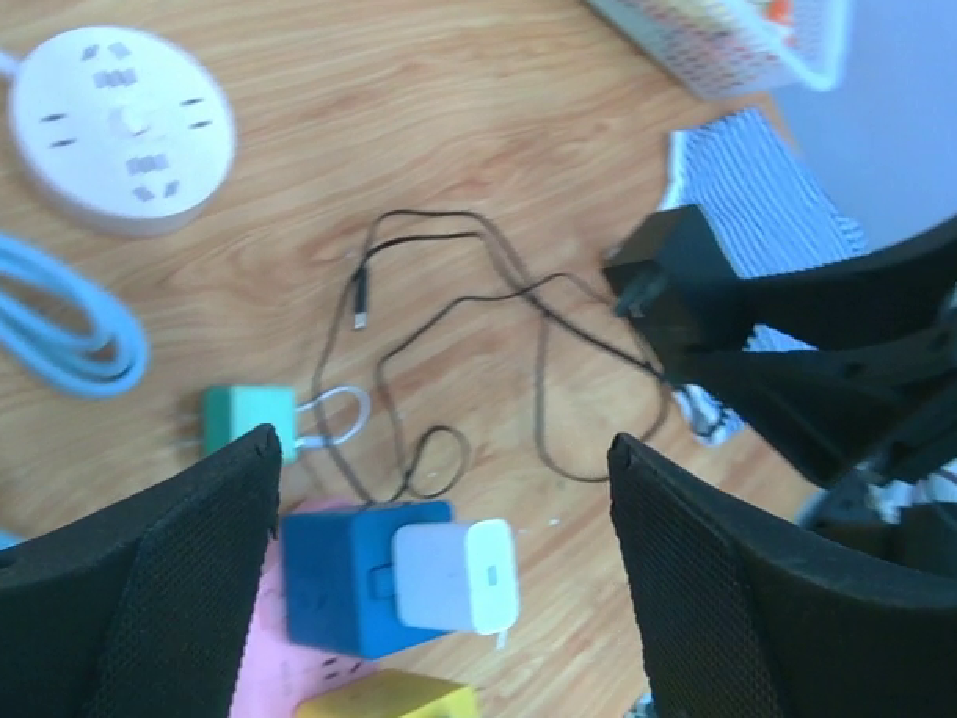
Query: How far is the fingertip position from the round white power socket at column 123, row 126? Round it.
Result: Around 27 cm to the round white power socket at column 123, row 126.
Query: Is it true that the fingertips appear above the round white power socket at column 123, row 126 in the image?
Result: No.
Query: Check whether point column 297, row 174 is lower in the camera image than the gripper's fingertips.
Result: No.
